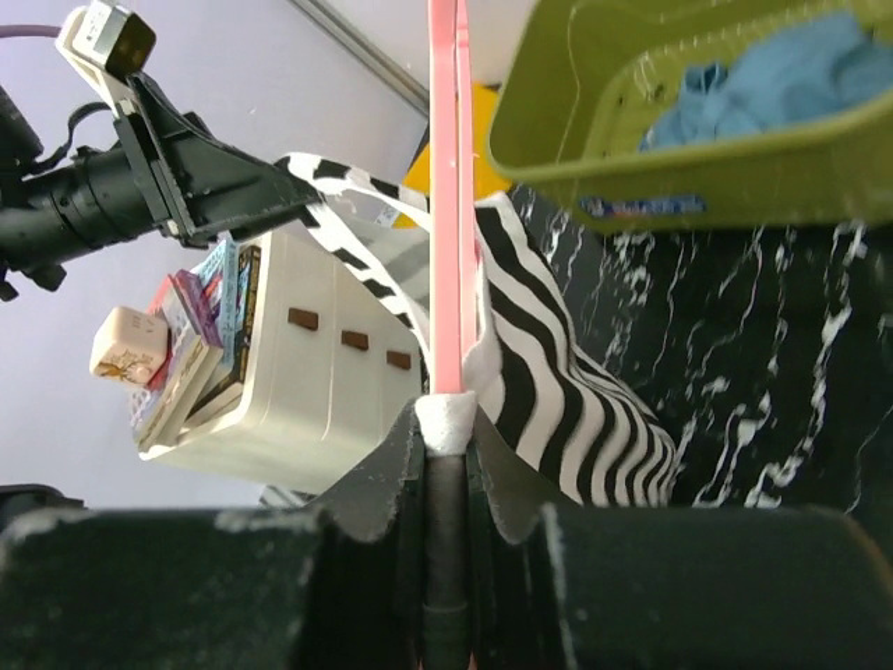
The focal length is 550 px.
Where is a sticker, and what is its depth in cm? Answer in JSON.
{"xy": [677, 205], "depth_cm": 49.2}
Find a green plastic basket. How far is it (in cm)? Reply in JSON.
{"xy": [600, 66], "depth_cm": 65.7}
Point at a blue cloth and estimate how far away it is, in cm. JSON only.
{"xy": [816, 69], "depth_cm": 42.8}
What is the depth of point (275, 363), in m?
0.593
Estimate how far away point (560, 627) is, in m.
0.037
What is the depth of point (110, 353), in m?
0.543
